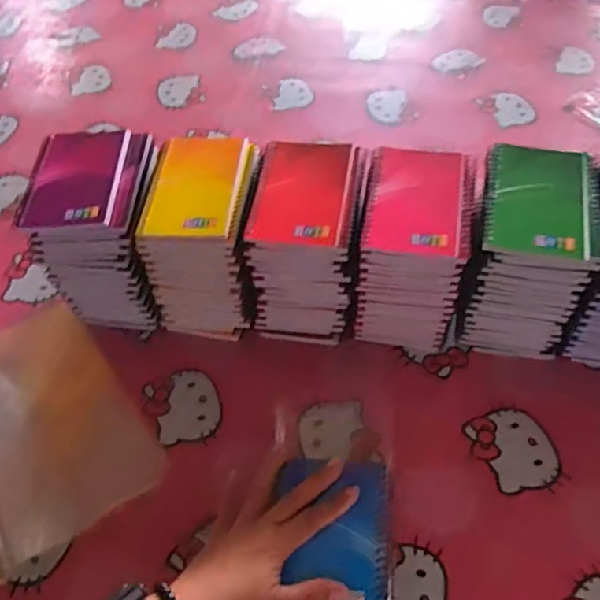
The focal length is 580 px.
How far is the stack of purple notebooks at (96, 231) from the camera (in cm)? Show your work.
Edges: (90, 132), (90, 324)
Real span ~ 20.2 cm
Apparent span = 324 - 132 = 192 px
Distance = focal length * real span / apparent span = 580 * 20.2 / 192 = 61.0 cm
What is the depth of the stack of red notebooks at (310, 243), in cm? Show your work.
Edges: (308, 142), (289, 339)
Real span ~ 20.0 cm
Apparent span = sqrt((308 - 289)**2 + (339 - 142)**2) = 198 px
Distance = focal length * real span / apparent span = 580 * 20.0 / 198 = 58.6 cm
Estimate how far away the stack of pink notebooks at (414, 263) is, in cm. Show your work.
Edges: (421, 150), (405, 350)
Real span ~ 20.0 cm
Apparent span = sqrt((421 - 405)**2 + (350 - 150)**2) = 201 px
Distance = focal length * real span / apparent span = 580 * 20.0 / 201 = 57.7 cm
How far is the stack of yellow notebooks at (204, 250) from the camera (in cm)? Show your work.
Edges: (202, 137), (189, 334)
Real span ~ 20.5 cm
Apparent span = sqrt((202 - 189)**2 + (334 - 137)**2) = 197 px
Distance = focal length * real span / apparent span = 580 * 20.5 / 197 = 60.4 cm
